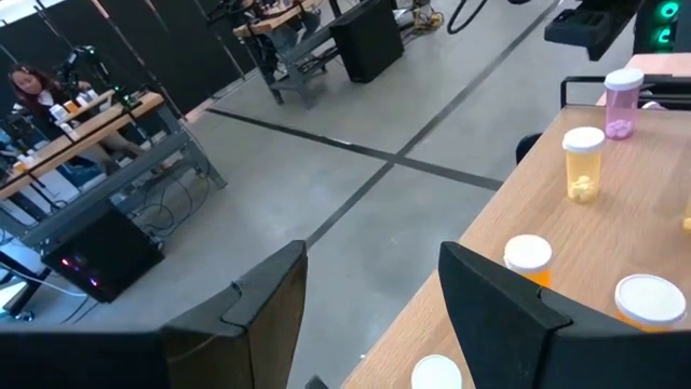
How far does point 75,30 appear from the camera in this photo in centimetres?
342.4

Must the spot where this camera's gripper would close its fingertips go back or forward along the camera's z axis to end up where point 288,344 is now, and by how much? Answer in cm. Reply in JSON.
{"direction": "back", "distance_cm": 2.7}

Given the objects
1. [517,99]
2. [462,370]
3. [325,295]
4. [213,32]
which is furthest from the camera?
[213,32]

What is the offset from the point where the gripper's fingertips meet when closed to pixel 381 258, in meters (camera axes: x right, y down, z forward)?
(0.148, 0.266, 1.516)

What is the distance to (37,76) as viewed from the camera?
2.391 metres

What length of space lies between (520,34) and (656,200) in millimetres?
3005

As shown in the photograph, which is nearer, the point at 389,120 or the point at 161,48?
the point at 389,120

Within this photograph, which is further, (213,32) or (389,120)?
(213,32)

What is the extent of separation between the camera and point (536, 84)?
2.155 m

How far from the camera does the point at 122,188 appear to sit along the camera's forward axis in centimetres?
245.5

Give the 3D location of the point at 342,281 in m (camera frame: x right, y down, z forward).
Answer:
(-0.022, 0.388, 1.613)

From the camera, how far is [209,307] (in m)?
0.064

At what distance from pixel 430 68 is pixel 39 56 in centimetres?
366.3

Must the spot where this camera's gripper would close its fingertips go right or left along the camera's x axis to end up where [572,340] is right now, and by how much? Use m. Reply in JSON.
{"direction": "right", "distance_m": 0.025}

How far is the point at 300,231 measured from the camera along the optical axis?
2.002m

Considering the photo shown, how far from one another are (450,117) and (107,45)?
3.617m

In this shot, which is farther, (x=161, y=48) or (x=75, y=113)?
(x=161, y=48)

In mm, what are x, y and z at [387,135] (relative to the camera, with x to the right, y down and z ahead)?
(270, -421, 2397)

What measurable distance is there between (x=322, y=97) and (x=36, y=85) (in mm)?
2152

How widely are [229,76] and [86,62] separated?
6.413ft

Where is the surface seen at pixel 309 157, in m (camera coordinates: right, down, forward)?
(-0.284, -0.296, 2.600)

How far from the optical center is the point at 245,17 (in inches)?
128.49

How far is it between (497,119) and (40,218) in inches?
120.19

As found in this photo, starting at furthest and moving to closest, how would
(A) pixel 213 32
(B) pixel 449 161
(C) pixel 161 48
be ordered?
(A) pixel 213 32 > (C) pixel 161 48 > (B) pixel 449 161

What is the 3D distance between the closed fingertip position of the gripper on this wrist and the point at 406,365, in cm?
17.9

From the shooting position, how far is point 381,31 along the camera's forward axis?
3.152m

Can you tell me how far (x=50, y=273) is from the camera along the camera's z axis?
2.730 meters
